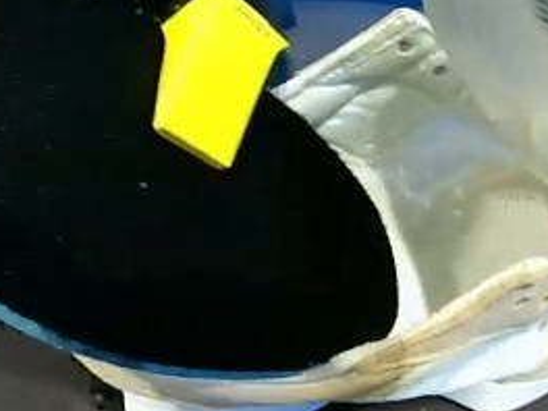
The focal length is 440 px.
the spot at (343, 368) distance from viewpoint:
4 in
viewer distance to the spot at (443, 156):
6 in
camera depth of the spot at (229, 214):
4 in
estimated depth of the spot at (187, 183):
3 in
the spot at (17, 21) depth (from camera):
3 in
distance from the spot at (187, 183) to the spot at (343, 368):
2 in
